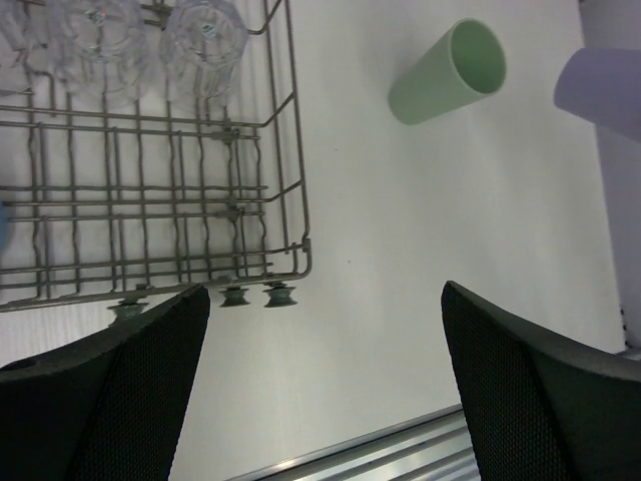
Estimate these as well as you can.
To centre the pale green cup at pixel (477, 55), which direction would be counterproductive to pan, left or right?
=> Left.
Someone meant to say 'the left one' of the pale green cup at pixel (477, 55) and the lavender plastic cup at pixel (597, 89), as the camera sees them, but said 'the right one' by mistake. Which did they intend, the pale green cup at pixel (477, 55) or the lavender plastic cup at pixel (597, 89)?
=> The pale green cup.
